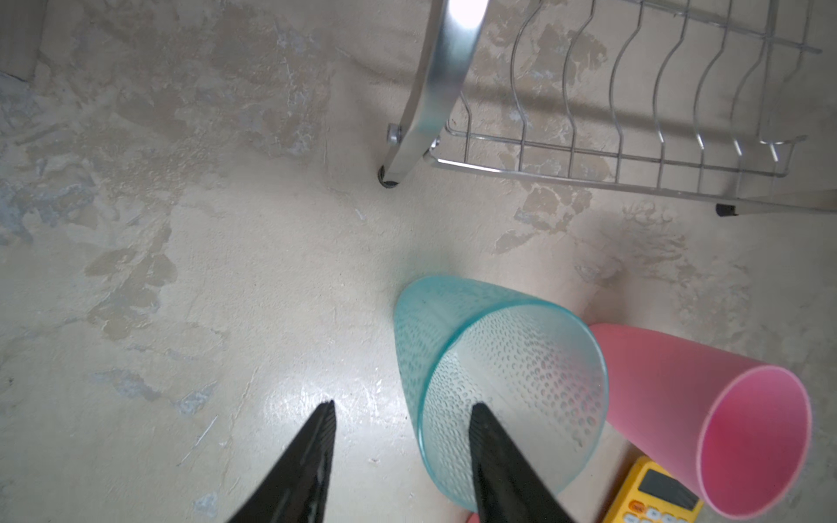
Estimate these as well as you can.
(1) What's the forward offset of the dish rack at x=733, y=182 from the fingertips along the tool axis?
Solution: Approximately 20.0 cm.
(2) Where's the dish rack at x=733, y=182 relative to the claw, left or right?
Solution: Right.
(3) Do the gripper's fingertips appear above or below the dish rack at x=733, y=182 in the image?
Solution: Below.
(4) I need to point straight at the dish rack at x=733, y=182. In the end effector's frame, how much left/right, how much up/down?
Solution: Right: 30.7 cm; up: 2.2 cm.
